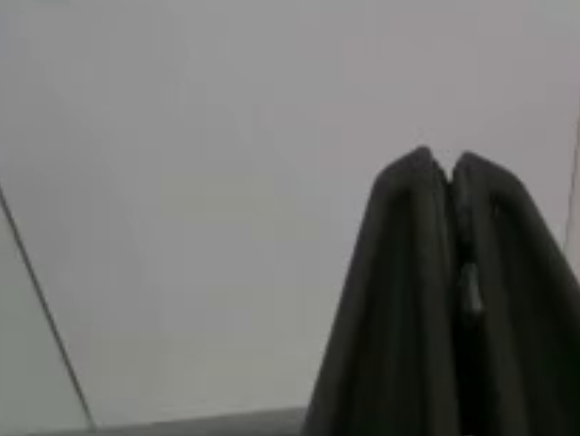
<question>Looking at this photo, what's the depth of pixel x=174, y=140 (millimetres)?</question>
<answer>605 mm</answer>
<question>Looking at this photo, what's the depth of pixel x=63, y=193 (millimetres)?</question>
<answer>635 mm</answer>
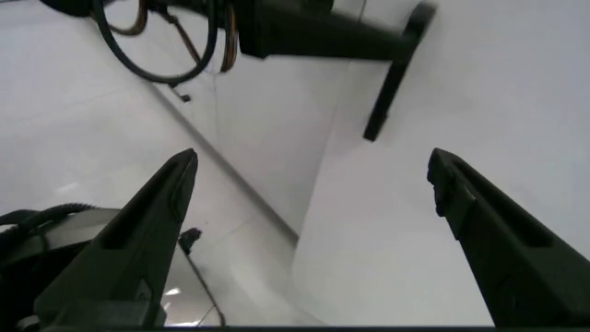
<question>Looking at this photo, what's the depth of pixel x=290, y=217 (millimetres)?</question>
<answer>755 mm</answer>
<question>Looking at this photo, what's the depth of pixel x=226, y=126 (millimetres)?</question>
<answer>799 mm</answer>
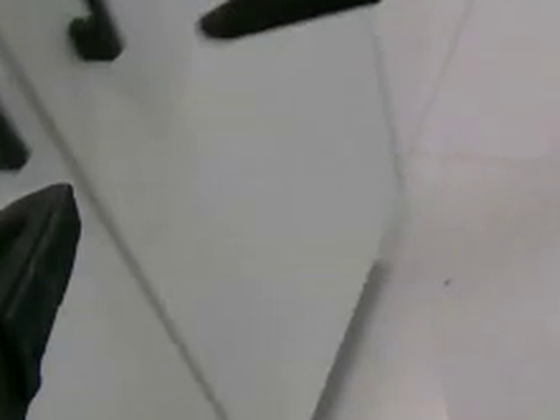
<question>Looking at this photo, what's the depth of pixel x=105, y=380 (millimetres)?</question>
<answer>479 mm</answer>
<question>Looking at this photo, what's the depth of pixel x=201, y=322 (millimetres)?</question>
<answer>568 mm</answer>
